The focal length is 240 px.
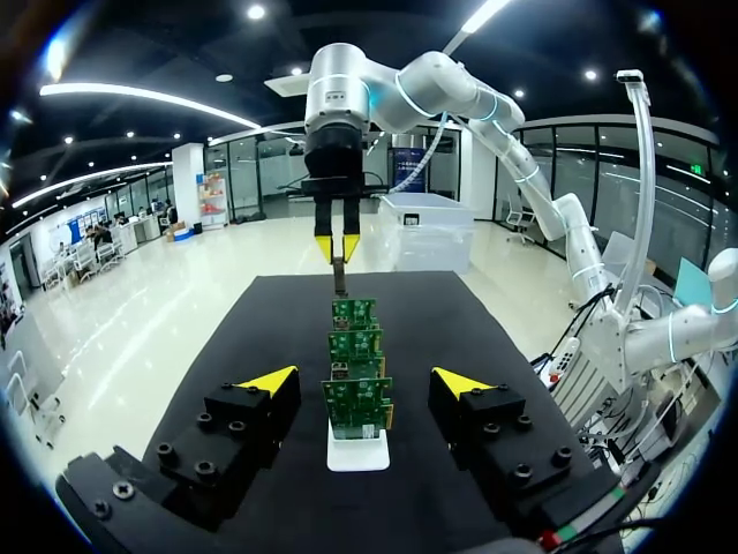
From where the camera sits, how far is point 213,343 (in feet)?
1.483

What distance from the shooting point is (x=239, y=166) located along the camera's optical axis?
472.7 centimetres

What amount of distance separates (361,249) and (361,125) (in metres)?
3.027

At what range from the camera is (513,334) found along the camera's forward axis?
66.96 inches

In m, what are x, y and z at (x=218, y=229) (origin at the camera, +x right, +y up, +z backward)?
(-3.614, 1.225, -4.833)

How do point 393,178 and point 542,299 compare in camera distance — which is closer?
point 542,299

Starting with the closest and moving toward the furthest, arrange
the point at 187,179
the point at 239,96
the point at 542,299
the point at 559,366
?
the point at 559,366 < the point at 542,299 < the point at 239,96 < the point at 187,179

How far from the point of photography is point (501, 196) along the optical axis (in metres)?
4.803

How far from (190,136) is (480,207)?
23.478ft

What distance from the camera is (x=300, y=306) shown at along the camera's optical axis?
0.615 metres

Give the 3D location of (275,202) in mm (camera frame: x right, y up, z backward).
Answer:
(-2267, 1841, -5190)

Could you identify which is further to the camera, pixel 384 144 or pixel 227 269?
pixel 384 144

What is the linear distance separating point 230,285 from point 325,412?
8.503 ft

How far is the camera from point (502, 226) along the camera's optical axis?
5223mm

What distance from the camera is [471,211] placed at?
2.353 metres

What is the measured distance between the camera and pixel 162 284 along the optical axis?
2.438 metres

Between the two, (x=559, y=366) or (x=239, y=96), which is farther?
(x=239, y=96)

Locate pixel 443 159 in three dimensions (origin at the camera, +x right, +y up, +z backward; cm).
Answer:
(165.4, 278.7, -493.2)

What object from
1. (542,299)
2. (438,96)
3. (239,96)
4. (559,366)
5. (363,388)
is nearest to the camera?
(363,388)

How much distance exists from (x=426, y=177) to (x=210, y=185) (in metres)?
5.021

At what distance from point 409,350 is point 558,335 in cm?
196.0

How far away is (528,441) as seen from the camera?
4.9cm

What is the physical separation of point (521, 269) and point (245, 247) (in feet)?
13.869
